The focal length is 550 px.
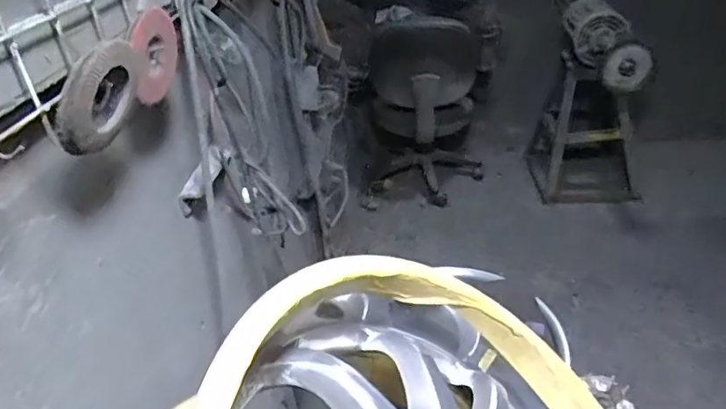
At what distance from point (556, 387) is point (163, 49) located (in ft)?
1.71

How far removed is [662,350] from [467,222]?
77.1 centimetres

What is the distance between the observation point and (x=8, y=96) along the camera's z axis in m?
0.40

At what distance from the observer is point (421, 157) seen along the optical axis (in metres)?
2.04

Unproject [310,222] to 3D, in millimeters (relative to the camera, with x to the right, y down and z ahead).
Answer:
(-138, 48, 1490)

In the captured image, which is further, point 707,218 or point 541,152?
point 541,152

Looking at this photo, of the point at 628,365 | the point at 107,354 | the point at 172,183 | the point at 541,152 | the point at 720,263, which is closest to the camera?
the point at 107,354

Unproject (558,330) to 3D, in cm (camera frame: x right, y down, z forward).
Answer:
(39.1, 25.2, 107.3)

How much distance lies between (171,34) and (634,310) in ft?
4.86

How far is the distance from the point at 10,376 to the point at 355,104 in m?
1.57

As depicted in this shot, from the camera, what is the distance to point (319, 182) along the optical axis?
1541 mm

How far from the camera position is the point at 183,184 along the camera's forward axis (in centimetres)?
71.1

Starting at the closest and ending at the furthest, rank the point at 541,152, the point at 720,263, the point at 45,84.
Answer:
the point at 45,84
the point at 720,263
the point at 541,152

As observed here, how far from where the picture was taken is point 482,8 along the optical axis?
181.7 cm

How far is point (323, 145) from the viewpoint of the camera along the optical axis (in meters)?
1.48

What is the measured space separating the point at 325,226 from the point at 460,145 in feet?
2.45

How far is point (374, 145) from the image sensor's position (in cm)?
203.8

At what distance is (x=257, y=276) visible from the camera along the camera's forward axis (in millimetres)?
899

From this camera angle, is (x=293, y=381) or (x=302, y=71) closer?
(x=293, y=381)

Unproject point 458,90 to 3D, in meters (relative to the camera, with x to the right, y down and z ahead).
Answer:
(0.328, -0.391, 1.851)

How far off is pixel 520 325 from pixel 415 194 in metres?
1.48

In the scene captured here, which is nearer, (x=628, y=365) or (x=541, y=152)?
(x=628, y=365)

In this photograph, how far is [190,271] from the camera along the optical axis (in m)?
0.74
